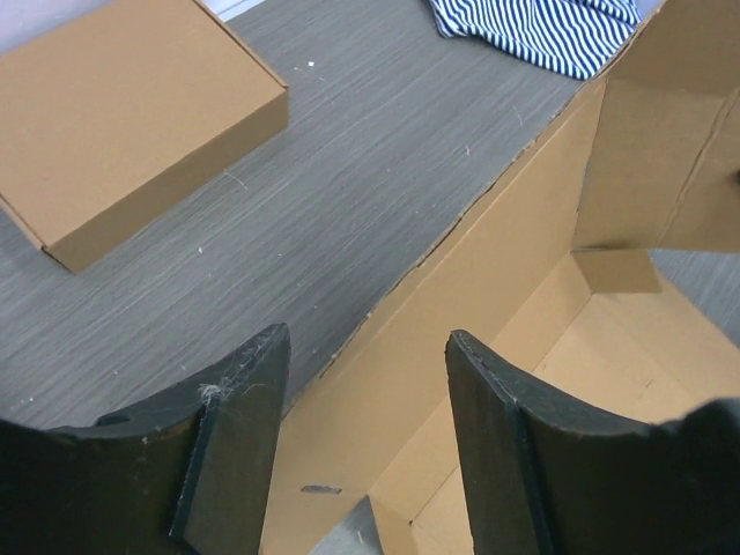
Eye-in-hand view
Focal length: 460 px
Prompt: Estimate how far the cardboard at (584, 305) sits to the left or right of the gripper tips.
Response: 21.3 centimeters right.

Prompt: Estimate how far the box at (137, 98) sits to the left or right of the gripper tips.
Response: 21.1 centimeters left.

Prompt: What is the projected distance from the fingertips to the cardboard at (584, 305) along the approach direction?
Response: Around 18.2 centimeters.

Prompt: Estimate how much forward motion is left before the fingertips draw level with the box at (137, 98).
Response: Around 30.3 centimeters.

